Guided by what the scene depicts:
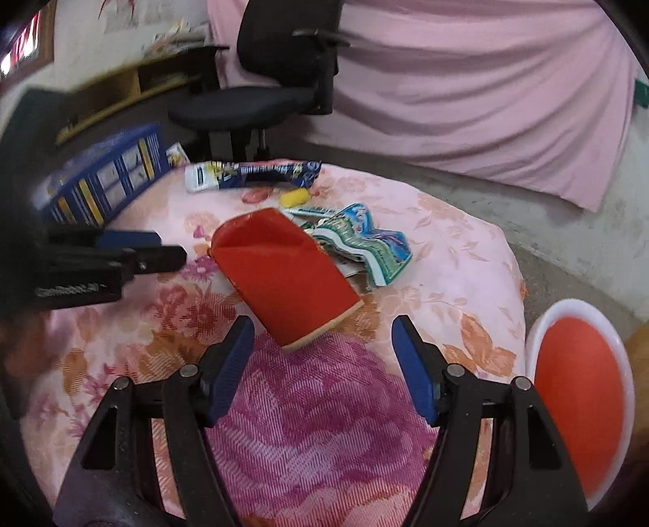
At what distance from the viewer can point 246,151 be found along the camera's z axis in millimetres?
1245

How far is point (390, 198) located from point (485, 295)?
147mm

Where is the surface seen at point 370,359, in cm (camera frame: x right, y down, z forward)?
(2.7, 5.5, 12.7)

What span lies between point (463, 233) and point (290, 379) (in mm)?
224

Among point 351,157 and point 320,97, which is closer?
point 320,97

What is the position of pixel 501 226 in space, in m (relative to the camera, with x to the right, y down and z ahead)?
(0.856, -0.153, 0.949)

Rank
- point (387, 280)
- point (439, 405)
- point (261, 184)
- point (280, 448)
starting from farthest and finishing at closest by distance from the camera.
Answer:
1. point (261, 184)
2. point (387, 280)
3. point (280, 448)
4. point (439, 405)

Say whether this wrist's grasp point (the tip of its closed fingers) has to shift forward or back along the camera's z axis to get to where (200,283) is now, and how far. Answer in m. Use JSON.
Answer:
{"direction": "forward", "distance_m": 0.024}

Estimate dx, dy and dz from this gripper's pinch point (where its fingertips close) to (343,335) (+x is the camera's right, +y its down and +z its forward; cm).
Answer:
(1.2, 0.7, 0.9)

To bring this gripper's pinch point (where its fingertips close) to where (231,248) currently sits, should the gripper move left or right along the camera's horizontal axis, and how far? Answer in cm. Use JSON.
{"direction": "left", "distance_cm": 4.7}

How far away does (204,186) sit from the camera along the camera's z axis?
236 mm

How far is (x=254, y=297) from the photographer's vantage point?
11.8 cm

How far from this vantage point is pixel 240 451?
0.283 ft

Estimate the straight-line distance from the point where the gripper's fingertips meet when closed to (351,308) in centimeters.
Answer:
2.0

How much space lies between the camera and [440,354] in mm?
81

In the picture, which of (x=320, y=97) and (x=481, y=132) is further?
(x=481, y=132)

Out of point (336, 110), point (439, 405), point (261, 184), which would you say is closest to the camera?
point (439, 405)

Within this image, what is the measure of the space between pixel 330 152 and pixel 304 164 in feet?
3.123

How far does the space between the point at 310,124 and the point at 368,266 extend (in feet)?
3.206

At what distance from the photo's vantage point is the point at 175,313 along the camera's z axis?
13.3 centimetres

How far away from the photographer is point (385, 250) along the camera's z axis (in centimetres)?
17.8

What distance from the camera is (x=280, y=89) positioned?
0.639 m

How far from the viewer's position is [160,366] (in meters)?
0.107

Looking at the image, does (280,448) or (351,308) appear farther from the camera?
(351,308)

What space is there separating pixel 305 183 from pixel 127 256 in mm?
186

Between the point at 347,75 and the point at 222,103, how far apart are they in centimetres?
49.2

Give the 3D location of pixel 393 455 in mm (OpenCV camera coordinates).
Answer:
(36, 96, 90)
